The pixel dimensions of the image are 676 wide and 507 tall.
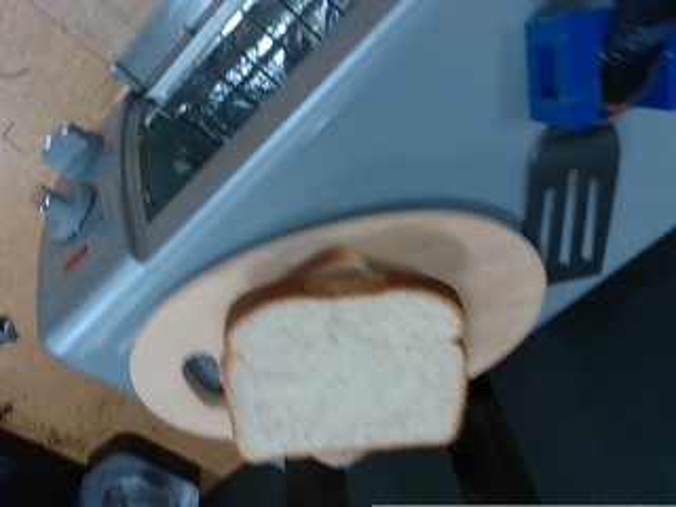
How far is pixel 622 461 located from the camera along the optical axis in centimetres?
44.2

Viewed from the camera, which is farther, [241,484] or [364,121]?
[241,484]

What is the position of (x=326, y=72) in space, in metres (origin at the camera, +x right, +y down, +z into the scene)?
(-0.009, -0.072, 0.263)

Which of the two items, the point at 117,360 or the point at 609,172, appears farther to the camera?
the point at 117,360

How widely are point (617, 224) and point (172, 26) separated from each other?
0.950ft

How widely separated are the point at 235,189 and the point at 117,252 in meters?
0.072

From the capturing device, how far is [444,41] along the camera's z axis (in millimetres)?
256

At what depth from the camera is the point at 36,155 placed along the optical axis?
0.520 meters

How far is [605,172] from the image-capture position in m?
0.298

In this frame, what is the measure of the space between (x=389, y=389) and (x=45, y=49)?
37.1cm

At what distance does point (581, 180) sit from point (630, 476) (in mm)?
239

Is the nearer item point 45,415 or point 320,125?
point 320,125

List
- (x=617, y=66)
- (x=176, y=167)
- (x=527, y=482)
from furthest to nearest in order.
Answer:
(x=176, y=167) > (x=527, y=482) > (x=617, y=66)

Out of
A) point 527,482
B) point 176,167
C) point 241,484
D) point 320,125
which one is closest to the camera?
point 320,125

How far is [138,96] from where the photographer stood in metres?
0.425

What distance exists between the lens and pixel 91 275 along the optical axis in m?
0.318

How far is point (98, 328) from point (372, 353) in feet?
0.462

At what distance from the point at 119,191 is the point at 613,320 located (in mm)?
372

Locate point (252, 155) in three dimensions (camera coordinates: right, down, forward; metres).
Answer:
(-0.041, -0.041, 0.279)

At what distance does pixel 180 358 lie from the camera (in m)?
0.313

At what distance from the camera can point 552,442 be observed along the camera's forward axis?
495 millimetres

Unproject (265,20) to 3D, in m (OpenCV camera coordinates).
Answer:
(-0.051, -0.142, 0.401)

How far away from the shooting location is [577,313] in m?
0.528
